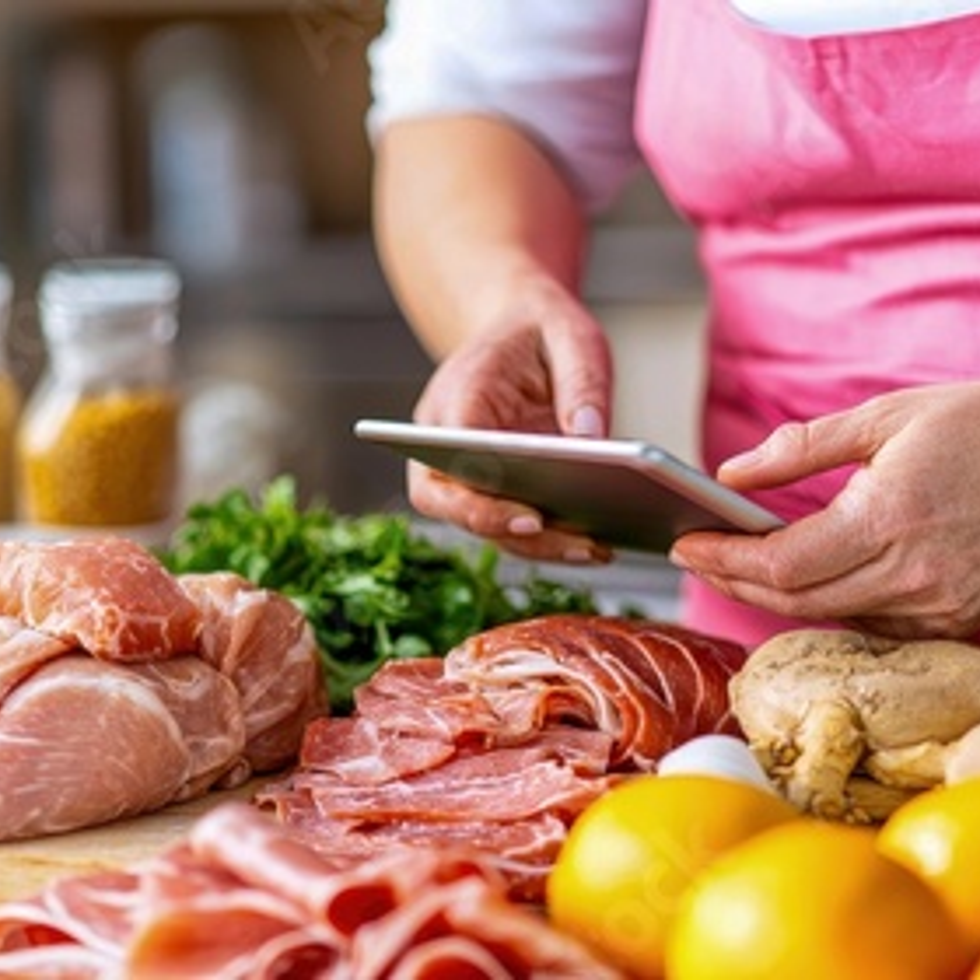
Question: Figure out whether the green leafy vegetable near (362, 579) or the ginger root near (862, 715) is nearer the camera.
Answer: The ginger root.

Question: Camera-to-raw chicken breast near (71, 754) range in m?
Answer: 1.56m.

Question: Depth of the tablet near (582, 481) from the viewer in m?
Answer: 1.60m.

